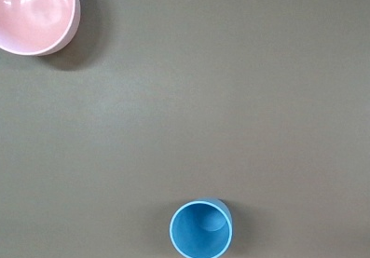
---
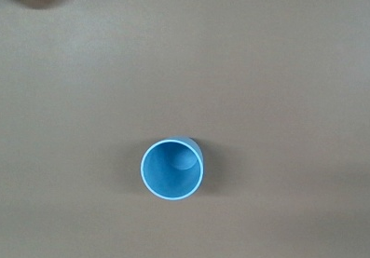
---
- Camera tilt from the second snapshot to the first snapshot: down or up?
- Up
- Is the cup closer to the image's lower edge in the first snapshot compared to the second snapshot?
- Yes
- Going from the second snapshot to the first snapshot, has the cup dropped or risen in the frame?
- Dropped
